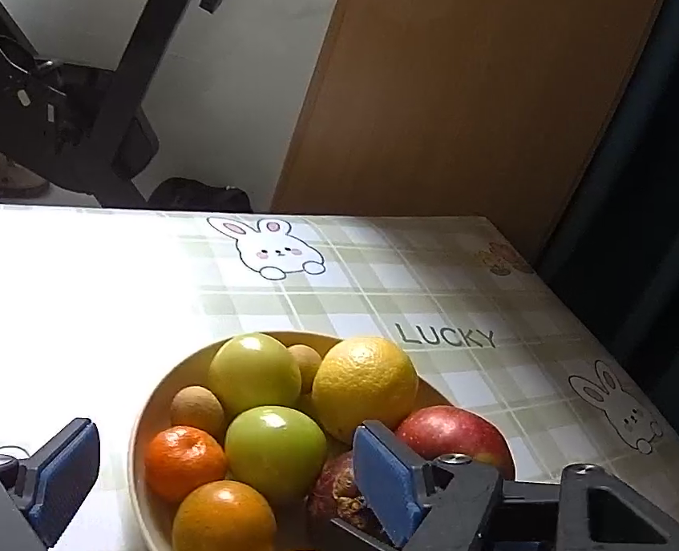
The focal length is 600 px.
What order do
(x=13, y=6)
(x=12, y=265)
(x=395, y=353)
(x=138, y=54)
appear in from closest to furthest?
1. (x=395, y=353)
2. (x=12, y=265)
3. (x=138, y=54)
4. (x=13, y=6)

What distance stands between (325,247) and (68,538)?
1.051 feet

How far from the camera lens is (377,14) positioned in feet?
1.818

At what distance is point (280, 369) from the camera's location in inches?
11.59

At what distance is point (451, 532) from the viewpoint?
0.269 ft

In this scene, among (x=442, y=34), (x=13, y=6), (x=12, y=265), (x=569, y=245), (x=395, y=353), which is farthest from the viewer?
(x=13, y=6)

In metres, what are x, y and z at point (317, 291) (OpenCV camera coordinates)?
(-0.016, 0.011, 0.440)

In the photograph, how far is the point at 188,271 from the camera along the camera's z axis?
0.408 m

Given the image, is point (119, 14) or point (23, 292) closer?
point (23, 292)

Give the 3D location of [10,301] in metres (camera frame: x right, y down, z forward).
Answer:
(-0.195, 0.015, 0.320)

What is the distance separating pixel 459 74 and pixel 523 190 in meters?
0.152

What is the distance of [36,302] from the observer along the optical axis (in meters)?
0.329

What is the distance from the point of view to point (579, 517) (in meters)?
0.083

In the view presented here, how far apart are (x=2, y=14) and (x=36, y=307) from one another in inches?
31.59

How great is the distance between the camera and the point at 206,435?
0.859 feet

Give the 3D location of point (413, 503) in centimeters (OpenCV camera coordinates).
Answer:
(1.4, 4.1, 10.3)

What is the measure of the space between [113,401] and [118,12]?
3.607 ft

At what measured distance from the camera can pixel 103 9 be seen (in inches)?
44.08

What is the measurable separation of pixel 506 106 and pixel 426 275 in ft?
0.729

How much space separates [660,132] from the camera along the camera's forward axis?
1.822 ft

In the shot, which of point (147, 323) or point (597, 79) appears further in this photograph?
point (597, 79)

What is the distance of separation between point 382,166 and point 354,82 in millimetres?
98

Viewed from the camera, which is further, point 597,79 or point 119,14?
point 119,14
